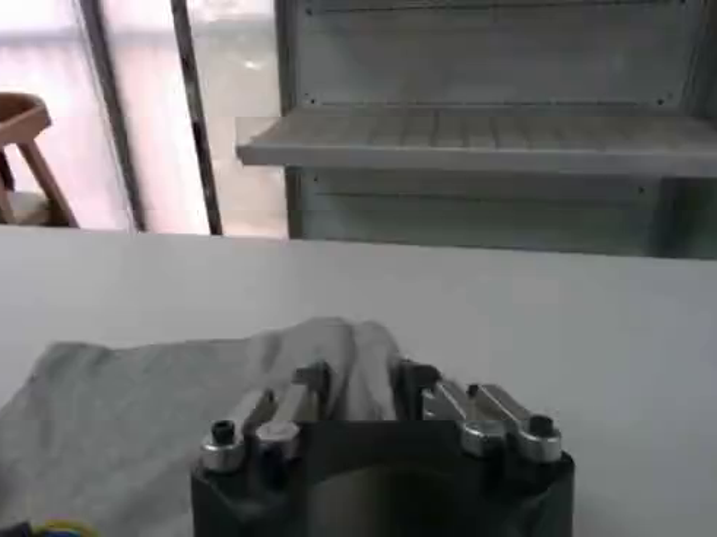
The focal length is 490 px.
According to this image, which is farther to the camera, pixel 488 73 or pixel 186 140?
pixel 186 140

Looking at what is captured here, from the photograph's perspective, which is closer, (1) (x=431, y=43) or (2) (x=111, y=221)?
(1) (x=431, y=43)

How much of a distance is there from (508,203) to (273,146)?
2.088 ft

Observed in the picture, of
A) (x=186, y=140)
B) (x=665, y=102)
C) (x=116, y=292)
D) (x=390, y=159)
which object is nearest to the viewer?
(x=116, y=292)

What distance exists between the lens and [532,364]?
0.22 metres

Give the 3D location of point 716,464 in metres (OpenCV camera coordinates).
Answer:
(0.129, 0.071, 0.172)

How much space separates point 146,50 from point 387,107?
888 millimetres

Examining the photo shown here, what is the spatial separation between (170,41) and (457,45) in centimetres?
88.5

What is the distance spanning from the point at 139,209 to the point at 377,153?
4.115 ft

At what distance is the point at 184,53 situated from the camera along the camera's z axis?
75.0 centimetres

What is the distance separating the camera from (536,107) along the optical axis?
1.02m

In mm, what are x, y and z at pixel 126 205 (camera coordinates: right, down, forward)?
(-850, -231, 1759)

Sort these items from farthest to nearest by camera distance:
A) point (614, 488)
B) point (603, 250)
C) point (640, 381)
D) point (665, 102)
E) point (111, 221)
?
point (111, 221) > point (603, 250) > point (665, 102) > point (640, 381) > point (614, 488)

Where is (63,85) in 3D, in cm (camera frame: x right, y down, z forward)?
(-99.5, -61.7, 161.9)

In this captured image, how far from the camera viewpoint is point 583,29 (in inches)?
41.25

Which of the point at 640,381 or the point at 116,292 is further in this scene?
the point at 116,292

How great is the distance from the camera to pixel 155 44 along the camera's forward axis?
147.1 cm

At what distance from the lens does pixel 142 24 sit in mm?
1452

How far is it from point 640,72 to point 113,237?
114.0 cm

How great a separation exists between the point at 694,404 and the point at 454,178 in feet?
3.48

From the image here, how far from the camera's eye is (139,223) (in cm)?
179.6

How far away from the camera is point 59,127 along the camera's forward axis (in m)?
1.70

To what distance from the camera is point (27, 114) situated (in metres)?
1.31
